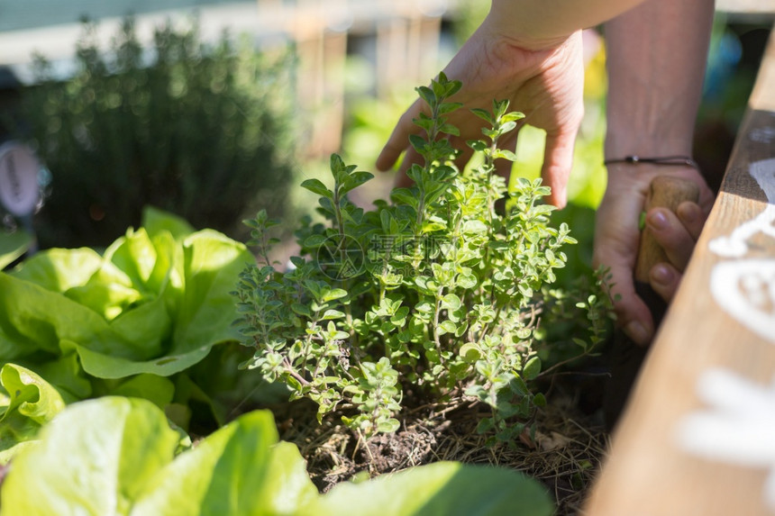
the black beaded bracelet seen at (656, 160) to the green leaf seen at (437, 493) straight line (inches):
14.7
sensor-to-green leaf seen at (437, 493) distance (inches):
18.9
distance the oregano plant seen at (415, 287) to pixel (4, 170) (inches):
15.2
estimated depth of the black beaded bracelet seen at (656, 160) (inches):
29.7
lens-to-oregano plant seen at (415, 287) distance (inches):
22.8
